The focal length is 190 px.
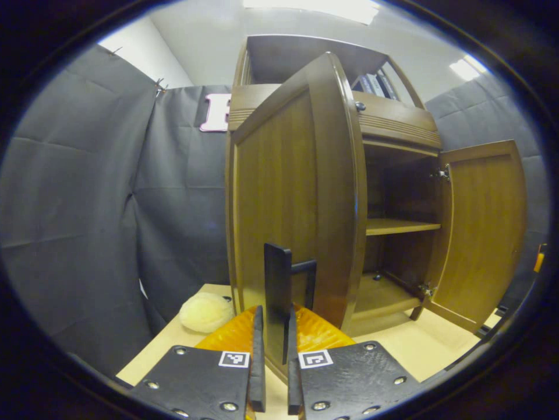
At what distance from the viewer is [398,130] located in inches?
14.32

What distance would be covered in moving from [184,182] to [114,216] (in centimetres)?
41.6

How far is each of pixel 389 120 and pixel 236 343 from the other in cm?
54.4

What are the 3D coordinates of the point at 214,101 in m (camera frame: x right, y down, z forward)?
(-0.409, -0.799, 0.957)

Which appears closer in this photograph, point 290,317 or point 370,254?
point 290,317

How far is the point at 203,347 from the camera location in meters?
0.066

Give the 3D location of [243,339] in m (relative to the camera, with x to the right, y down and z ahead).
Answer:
(-0.019, 0.081, 0.077)

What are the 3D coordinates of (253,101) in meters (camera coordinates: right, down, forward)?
(-0.057, -0.278, 0.351)

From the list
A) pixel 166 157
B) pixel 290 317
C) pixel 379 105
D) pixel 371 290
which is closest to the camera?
pixel 290 317

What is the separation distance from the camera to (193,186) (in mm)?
881

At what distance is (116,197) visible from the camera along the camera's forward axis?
58.4cm

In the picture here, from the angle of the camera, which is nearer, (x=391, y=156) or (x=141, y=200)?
(x=391, y=156)

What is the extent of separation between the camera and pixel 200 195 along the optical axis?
89.1 cm

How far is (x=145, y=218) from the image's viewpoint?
2.459 ft

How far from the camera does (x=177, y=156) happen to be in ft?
2.836

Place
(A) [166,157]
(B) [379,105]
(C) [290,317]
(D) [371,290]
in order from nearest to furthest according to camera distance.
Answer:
(C) [290,317]
(B) [379,105]
(D) [371,290]
(A) [166,157]

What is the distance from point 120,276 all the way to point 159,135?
0.866 metres

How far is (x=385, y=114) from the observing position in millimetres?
365

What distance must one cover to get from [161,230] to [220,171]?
46.9 cm

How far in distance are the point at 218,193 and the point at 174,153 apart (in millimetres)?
363

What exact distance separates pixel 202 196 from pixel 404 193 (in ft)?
2.997

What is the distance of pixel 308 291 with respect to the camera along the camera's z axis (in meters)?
0.144
